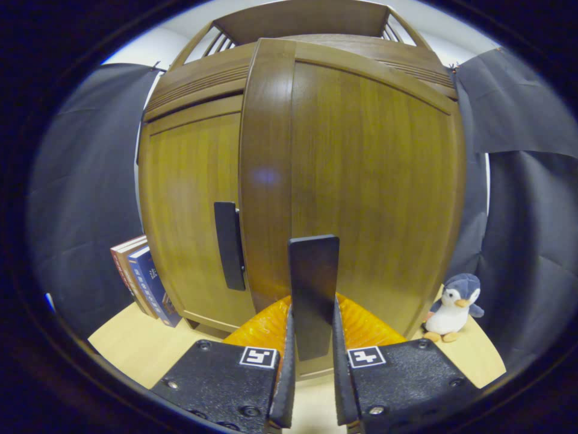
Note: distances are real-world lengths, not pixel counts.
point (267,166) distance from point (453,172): 23.6 centimetres
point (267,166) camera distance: 15.3 centimetres
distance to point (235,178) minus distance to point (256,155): 11.3 centimetres
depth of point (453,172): 17.9 centimetres
